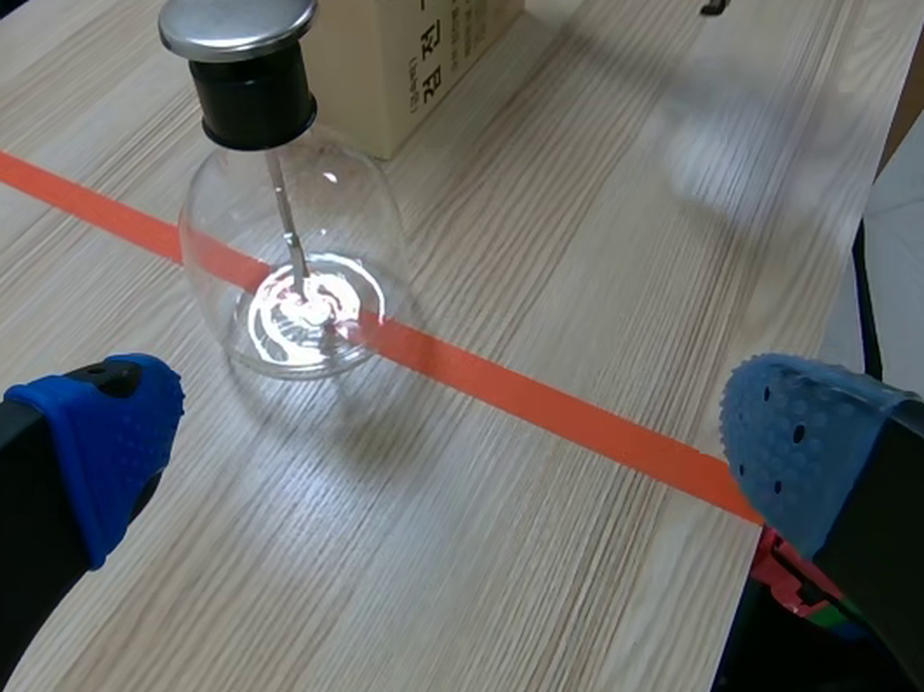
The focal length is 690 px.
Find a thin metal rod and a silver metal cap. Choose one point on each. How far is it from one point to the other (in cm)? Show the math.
Thin metal rod: pixel (272, 155), depth ≈ 23.6 cm
Silver metal cap: pixel (237, 16), depth ≈ 20.7 cm
Offset in the image plane ≈ 3.5 cm
Depth offset = 23.6 − 20.7 = 2.9 cm
Total distance = √(offset in the image plane² + depth offset²) = √(3.5² + 2.9²) = 4.5 cm
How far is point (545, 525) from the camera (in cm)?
26.7
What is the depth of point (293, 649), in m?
0.251
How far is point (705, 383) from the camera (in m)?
0.295
